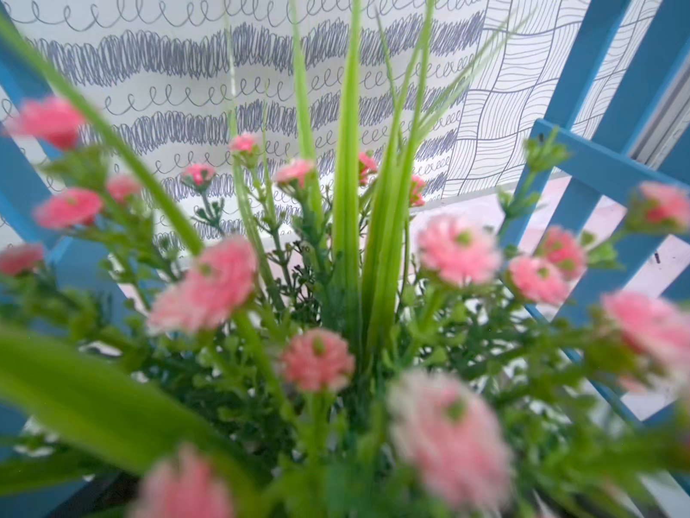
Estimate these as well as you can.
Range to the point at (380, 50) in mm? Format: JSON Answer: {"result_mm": 287}
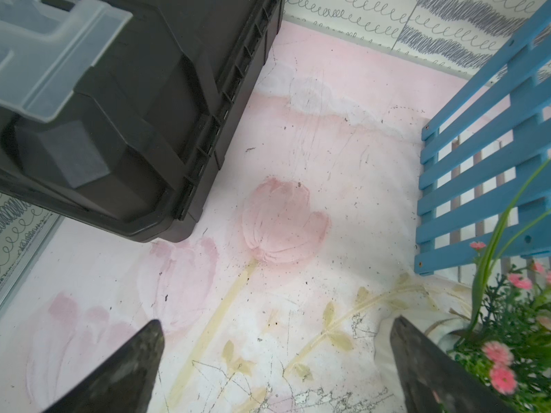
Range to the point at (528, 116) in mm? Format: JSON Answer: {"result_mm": 185}
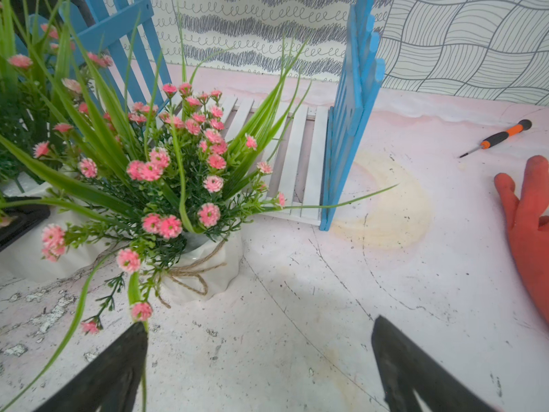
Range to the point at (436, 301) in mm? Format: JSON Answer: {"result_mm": 237}
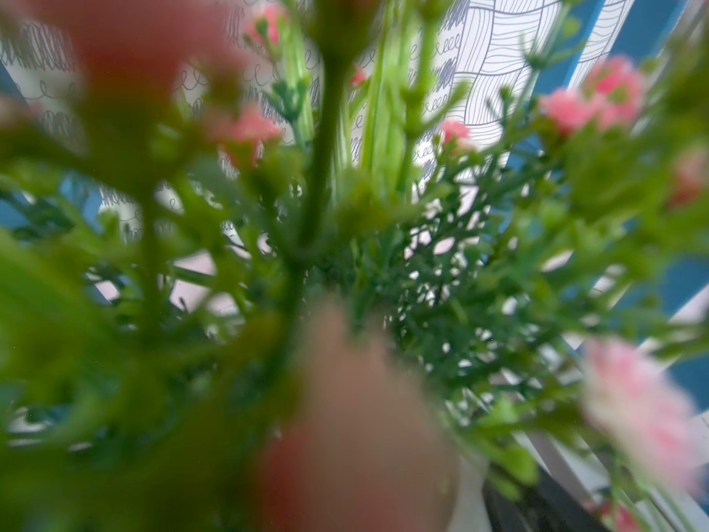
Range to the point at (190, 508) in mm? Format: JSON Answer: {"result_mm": 58}
